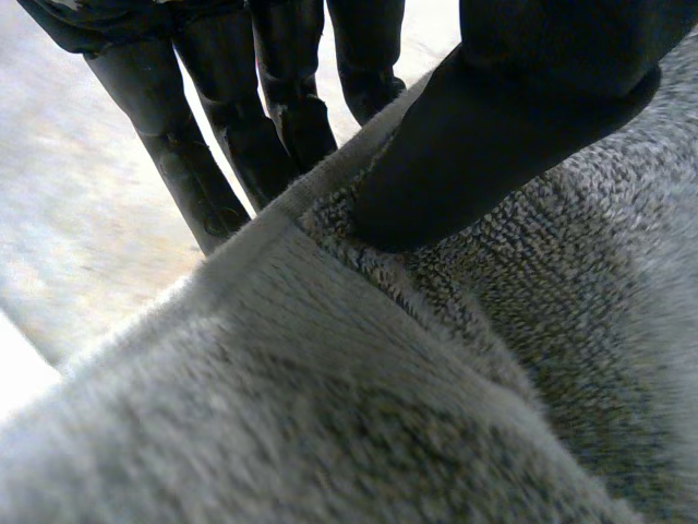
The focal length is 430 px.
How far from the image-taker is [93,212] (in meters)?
0.74

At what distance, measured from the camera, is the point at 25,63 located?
780mm

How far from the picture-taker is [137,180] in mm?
748

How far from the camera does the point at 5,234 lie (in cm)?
72.5

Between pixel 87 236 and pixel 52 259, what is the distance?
68 mm

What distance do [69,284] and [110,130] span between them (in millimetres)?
282

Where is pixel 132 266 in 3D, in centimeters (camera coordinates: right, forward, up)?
(-36.7, 71.9, -0.2)

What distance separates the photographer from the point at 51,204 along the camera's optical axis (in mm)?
739

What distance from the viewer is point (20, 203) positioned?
2.417 feet

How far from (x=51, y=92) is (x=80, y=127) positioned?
0.09 metres

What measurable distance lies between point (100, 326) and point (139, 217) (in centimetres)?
19.3

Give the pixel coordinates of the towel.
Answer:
(383, 415)

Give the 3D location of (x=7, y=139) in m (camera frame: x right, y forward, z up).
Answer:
(-0.609, 0.754, 0.225)

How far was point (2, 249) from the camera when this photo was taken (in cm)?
71.8

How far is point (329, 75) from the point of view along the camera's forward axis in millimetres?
796
